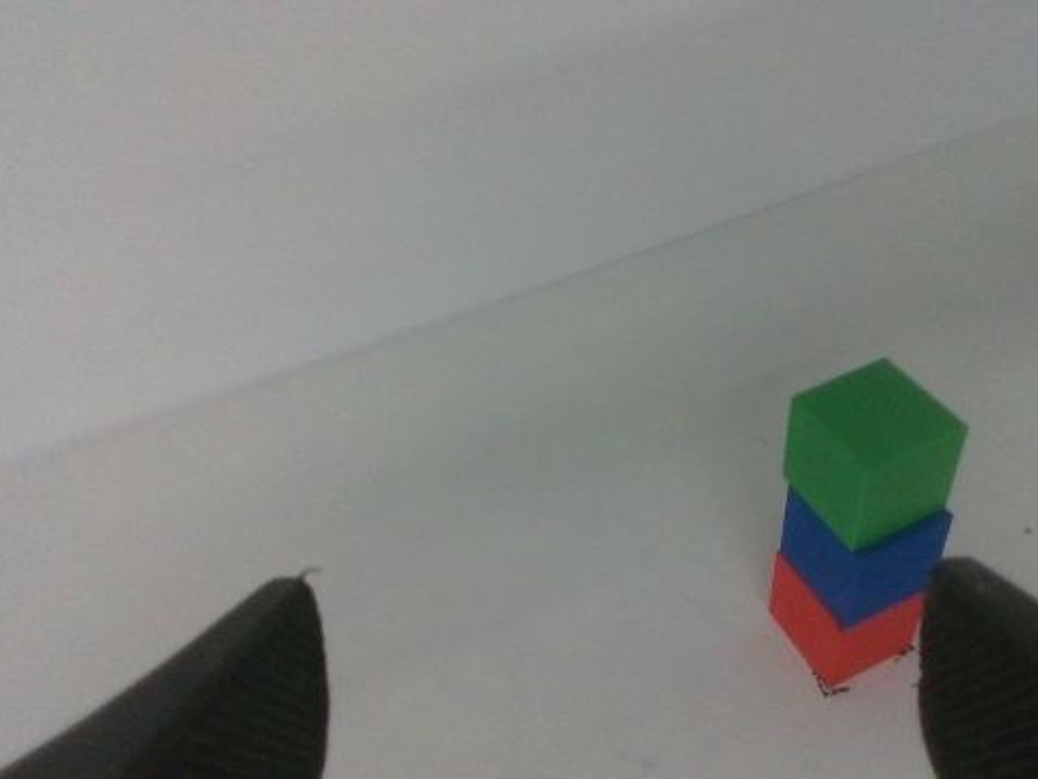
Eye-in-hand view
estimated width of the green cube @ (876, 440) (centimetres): 7.5
